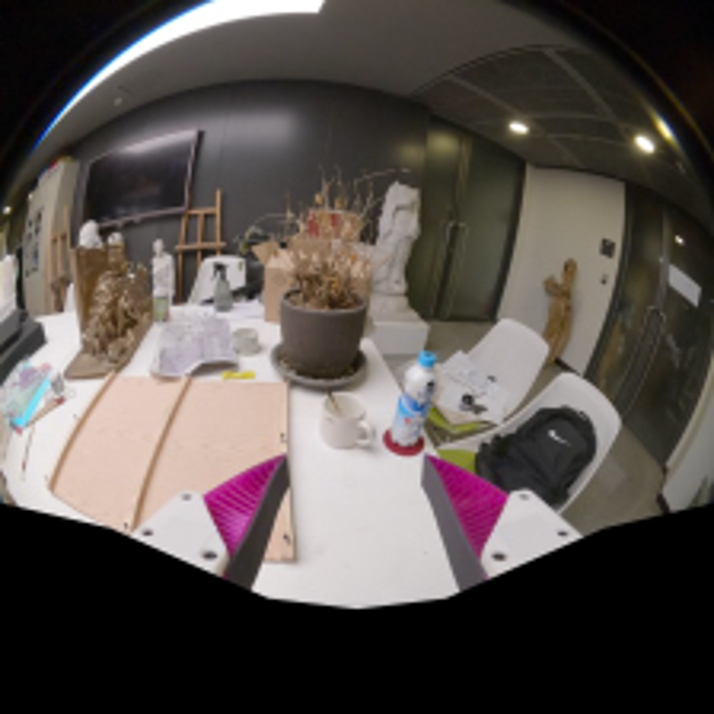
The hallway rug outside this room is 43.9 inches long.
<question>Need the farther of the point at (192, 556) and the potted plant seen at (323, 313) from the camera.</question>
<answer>The potted plant seen at (323, 313)</answer>
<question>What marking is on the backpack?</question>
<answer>A white swoosh logo</answer>
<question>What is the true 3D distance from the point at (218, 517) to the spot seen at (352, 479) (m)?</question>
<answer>0.426 metres</answer>
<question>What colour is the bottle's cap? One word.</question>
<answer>Blue</answer>
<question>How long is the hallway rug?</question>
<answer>The hallway rug is 43.9 inches long.</answer>
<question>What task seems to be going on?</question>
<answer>Handling items on a table</answer>
